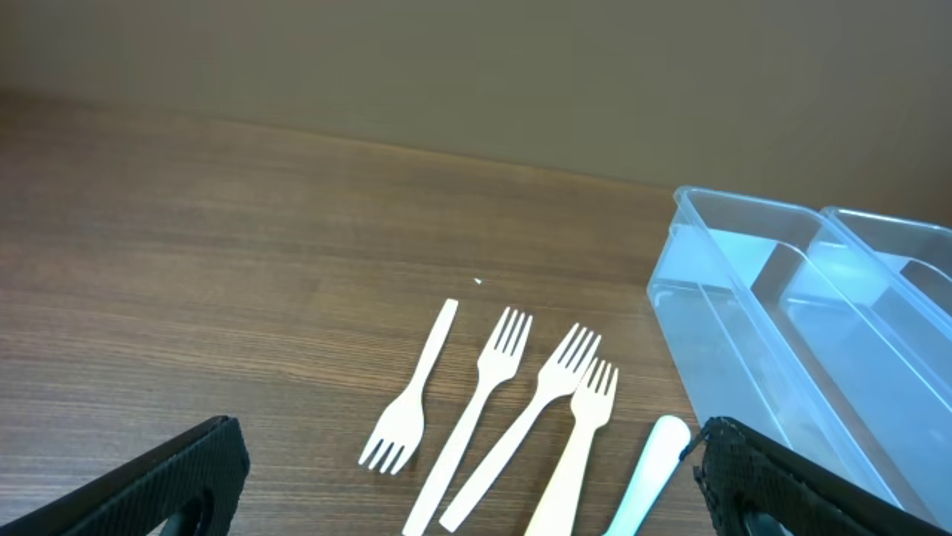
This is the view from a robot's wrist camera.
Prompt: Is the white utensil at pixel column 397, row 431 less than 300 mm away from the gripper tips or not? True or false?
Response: True

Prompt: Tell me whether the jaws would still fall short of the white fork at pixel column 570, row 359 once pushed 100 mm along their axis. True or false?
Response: True

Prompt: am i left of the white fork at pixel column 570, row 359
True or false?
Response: True

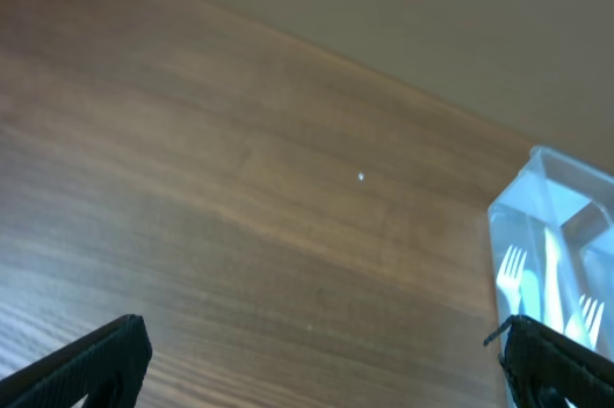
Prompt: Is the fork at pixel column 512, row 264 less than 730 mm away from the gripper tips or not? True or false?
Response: True

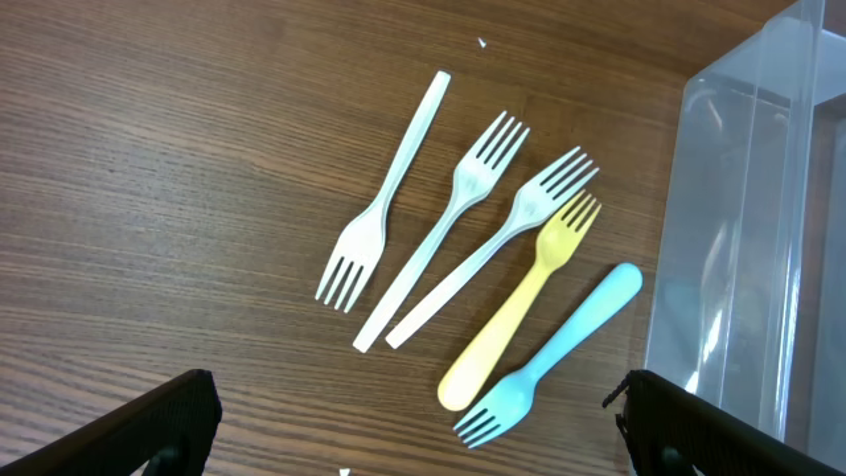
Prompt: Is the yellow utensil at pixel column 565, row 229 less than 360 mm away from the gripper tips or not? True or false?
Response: True

